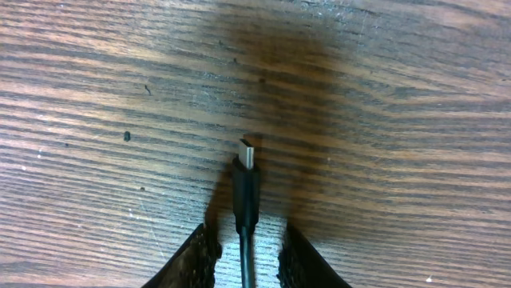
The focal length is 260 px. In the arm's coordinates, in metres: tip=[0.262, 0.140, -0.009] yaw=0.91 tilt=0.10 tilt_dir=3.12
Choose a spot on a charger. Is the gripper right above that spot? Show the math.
Charger: at (246, 201)
Spot straight below the gripper: (252, 235)
Offset right in the picture ~ -0.002 m
Offset up in the picture ~ 0.015 m
Picture right, in the arm's axes = (cos(yaw), sin(yaw)) = (cos(0.91), sin(0.91)) = (0.614, 0.790)
Picture up, in the arm's axes = (-sin(yaw), cos(yaw)) = (-0.790, 0.614)
Move = offset right * picture right + offset up * picture up = -0.002 * (0.614, 0.790) + 0.015 * (-0.790, 0.614) = (-0.013, 0.008) m
Target = tip + move = (0.262, 0.140) + (-0.013, 0.008) = (0.249, 0.148) m
Distance to move = sqrt((-0.013)**2 + 0.008**2) = 0.015 m
Lined up (within 0.02 m)? 0.015 < 0.02, so yes
